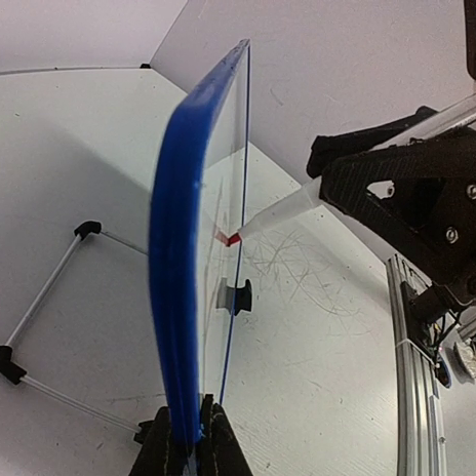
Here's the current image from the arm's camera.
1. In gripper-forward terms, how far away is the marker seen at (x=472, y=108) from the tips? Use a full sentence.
Looking down the gripper's axis, the fingertips are behind the marker seen at (x=472, y=108) by 5.5 centimetres.
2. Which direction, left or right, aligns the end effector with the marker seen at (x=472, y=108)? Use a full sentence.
Compared with the jaws, the marker seen at (x=472, y=108) is off to the right.
